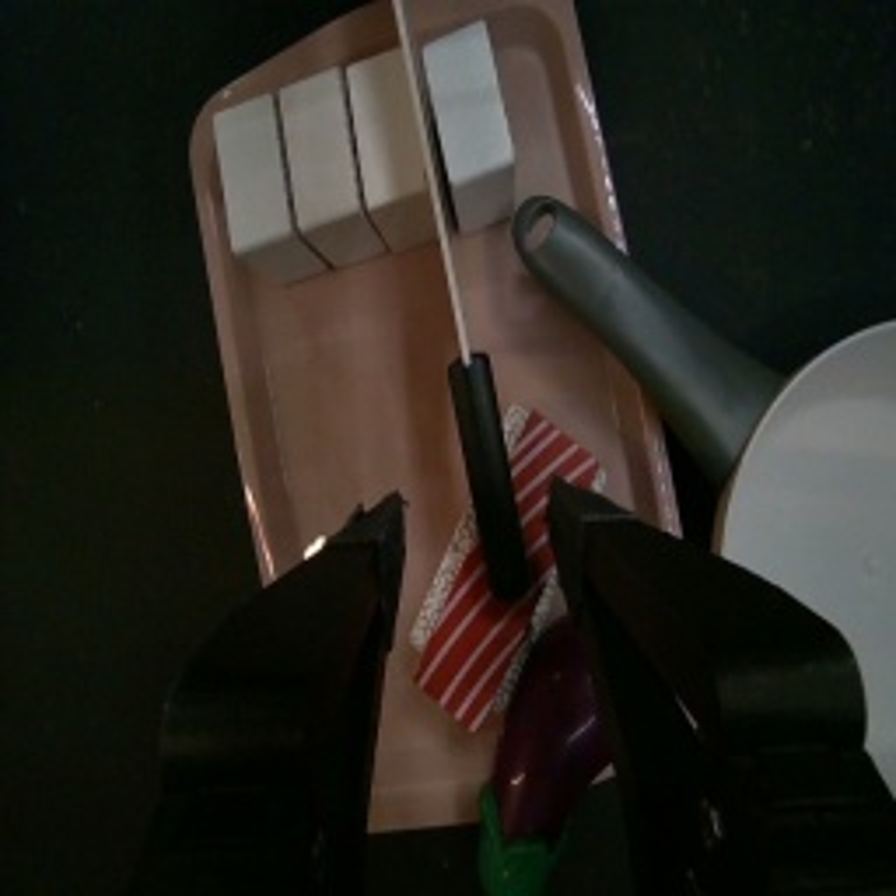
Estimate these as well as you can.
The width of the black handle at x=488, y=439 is 1.1 cm.
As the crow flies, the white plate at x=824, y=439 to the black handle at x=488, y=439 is 11.2 cm.
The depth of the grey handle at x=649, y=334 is 16.8 cm.
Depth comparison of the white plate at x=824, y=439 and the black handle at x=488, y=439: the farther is the white plate.
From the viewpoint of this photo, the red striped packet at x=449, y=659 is 17.1 cm away.
